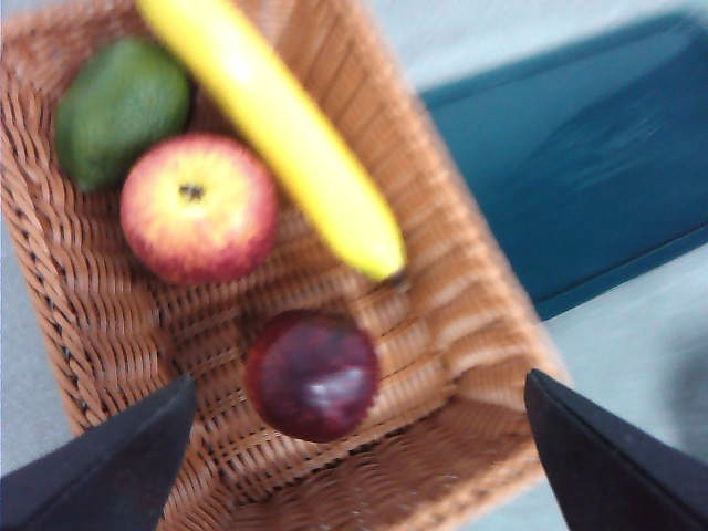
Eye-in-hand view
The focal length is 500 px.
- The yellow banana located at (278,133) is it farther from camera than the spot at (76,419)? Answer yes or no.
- yes
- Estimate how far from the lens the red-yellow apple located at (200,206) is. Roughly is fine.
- ~22 centimeters
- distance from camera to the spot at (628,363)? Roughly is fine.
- ~30 centimeters
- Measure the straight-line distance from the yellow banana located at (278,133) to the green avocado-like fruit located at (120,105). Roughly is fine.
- ~7 centimeters
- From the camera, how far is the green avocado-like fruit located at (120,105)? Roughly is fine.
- ~24 centimeters
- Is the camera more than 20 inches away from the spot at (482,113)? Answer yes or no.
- no
